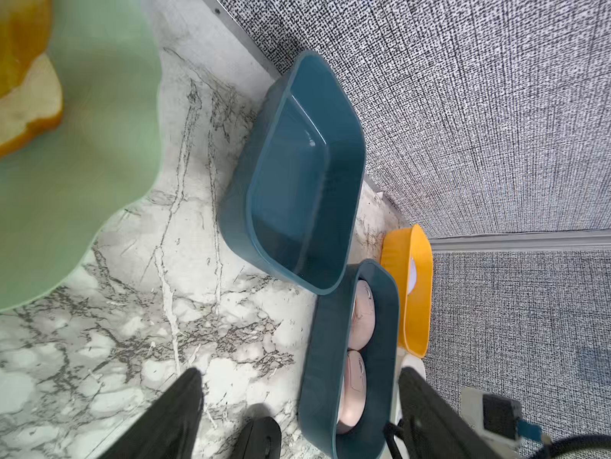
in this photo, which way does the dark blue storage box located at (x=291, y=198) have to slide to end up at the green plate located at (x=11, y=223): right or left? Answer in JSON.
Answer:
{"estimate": "left"}
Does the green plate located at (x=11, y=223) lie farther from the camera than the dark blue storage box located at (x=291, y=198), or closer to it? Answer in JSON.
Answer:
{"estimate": "closer"}
